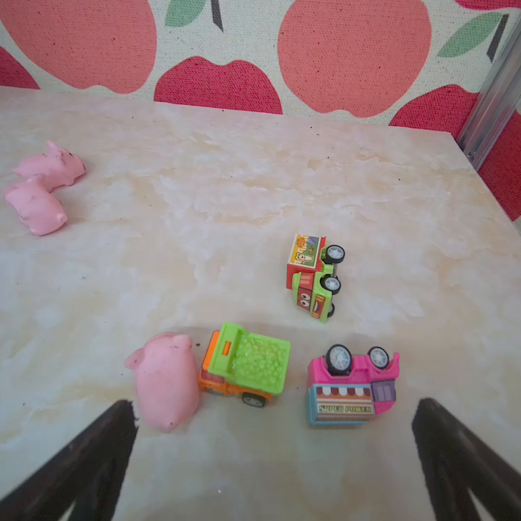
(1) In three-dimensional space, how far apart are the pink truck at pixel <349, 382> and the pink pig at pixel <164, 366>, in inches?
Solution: 3.7 inches
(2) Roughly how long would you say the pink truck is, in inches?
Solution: 1.7 inches
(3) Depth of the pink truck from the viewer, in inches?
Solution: 5.8 inches
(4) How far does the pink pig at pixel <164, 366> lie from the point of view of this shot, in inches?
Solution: 5.7 inches
